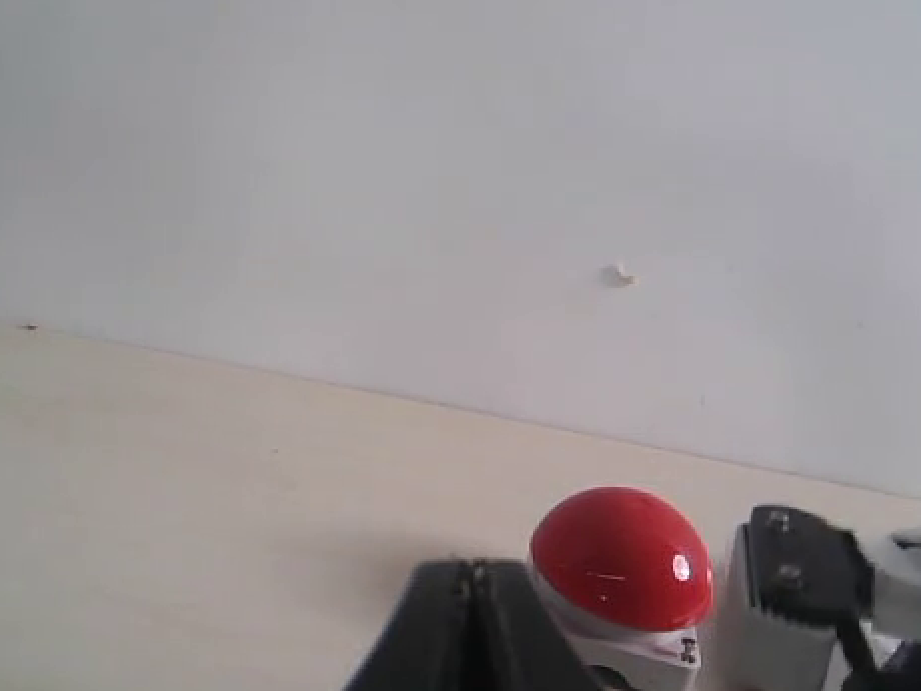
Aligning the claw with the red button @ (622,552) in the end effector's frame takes 2.7 inches right and 6.4 inches down.
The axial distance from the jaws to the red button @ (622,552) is 11.3 inches.
